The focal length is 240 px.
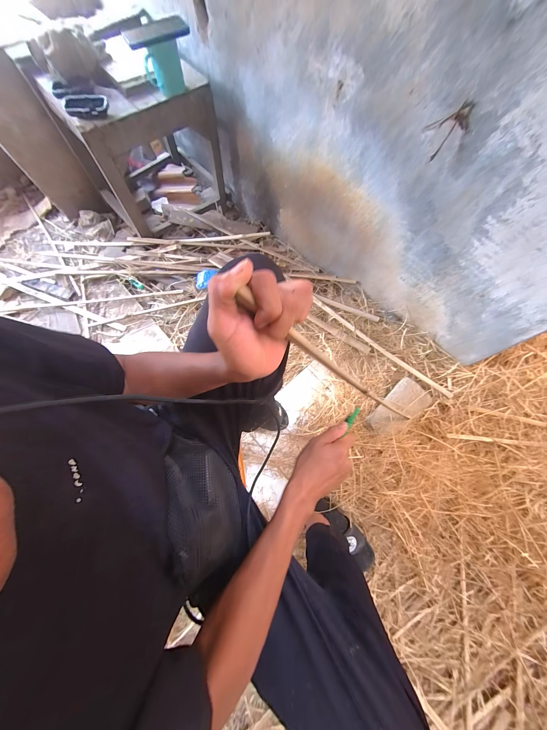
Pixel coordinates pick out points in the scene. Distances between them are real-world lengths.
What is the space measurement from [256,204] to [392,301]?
2.465 ft

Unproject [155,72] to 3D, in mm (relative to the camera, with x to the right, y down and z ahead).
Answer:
(-347, -864, 702)

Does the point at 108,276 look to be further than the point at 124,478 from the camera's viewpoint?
Yes

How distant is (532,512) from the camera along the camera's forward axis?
66.8cm

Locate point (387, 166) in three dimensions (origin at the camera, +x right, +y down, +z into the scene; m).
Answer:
(0.289, -0.502, 0.603)

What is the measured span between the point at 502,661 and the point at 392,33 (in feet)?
4.43

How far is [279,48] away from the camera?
0.61 m

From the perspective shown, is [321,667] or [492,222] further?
[492,222]

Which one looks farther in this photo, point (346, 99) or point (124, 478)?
point (346, 99)

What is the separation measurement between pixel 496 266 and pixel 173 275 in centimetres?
104.7

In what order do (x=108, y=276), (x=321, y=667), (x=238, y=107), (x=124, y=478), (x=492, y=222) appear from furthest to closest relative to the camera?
(x=108, y=276), (x=238, y=107), (x=492, y=222), (x=321, y=667), (x=124, y=478)

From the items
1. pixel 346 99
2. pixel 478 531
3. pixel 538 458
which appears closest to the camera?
pixel 346 99

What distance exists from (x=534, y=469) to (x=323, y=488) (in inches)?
30.89

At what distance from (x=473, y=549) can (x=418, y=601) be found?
19.8cm

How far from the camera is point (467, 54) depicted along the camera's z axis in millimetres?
409

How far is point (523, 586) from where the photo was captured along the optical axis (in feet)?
1.89

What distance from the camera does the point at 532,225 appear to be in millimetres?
479

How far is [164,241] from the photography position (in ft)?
3.42

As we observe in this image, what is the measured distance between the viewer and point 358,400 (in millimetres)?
788

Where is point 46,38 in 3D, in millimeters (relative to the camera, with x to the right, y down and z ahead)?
(-645, -928, 677)

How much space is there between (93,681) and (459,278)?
914mm

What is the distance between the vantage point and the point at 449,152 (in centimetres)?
49.9

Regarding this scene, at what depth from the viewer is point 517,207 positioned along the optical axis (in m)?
0.48
